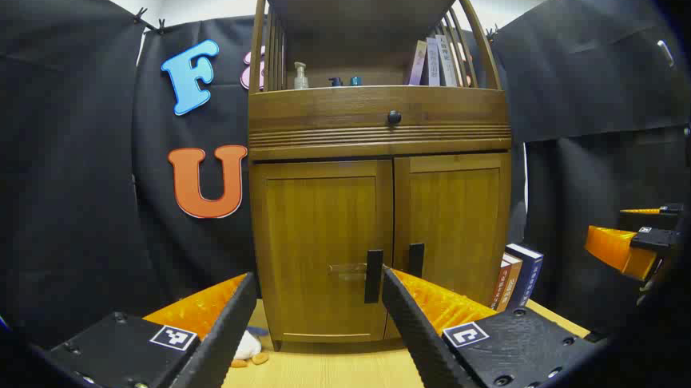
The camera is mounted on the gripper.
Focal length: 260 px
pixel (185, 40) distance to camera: 72 centimetres
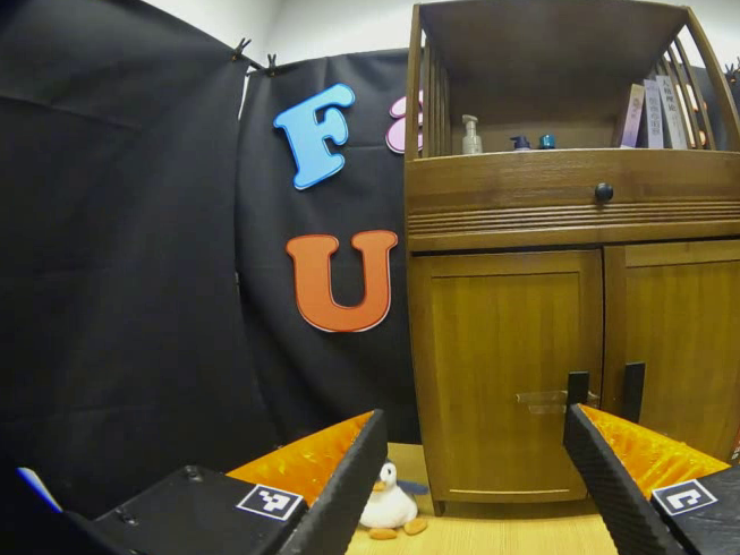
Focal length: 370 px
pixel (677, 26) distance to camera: 34 centimetres
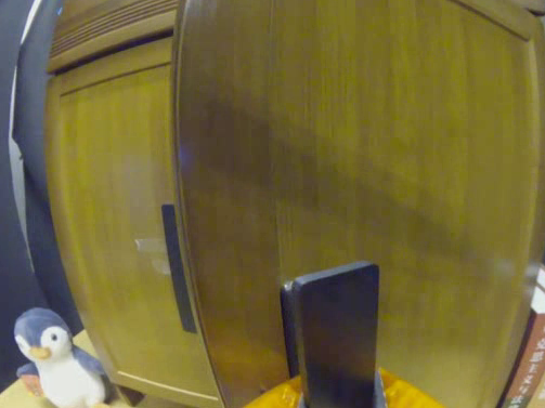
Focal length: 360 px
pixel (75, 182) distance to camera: 37 centimetres
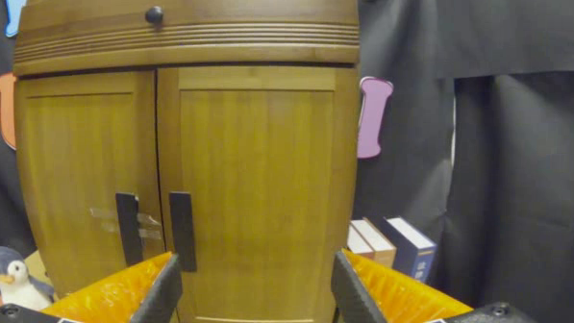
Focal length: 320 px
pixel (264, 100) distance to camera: 39 centimetres
